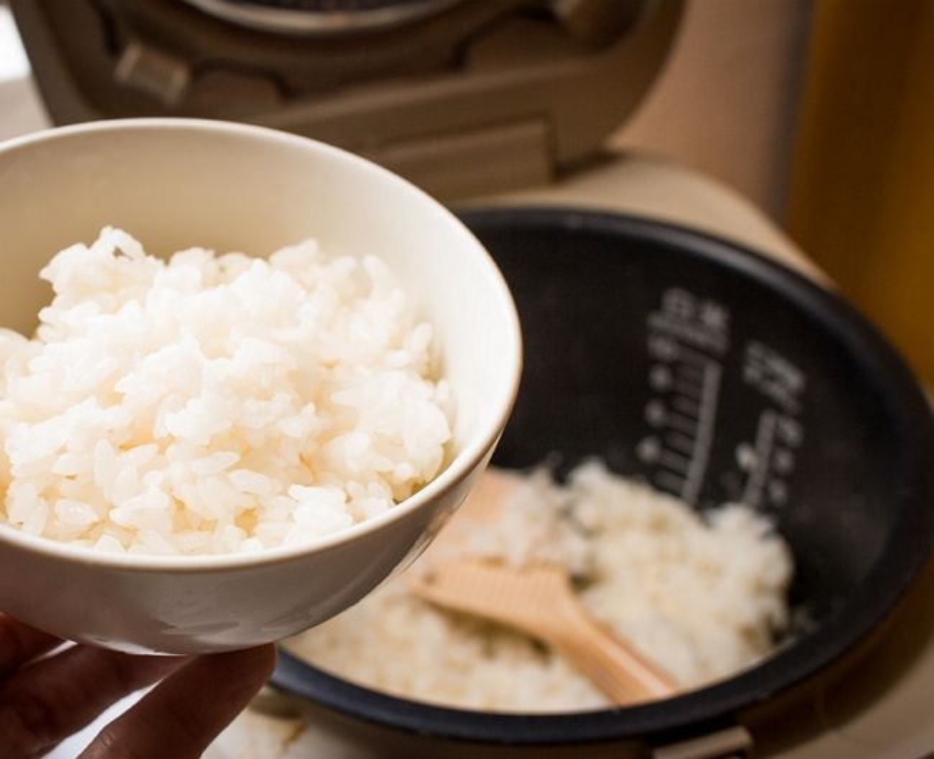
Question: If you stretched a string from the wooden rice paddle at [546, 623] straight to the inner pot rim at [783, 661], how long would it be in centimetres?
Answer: 13.2

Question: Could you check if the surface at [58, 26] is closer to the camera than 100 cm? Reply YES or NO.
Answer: YES.

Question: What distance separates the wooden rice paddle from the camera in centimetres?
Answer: 63.1

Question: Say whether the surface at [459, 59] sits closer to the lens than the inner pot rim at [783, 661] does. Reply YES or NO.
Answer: NO.

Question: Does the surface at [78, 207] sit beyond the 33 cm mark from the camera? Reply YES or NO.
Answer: YES.

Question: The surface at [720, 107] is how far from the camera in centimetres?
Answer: 90.8

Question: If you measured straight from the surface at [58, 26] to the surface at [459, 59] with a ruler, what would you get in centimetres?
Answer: 15.3

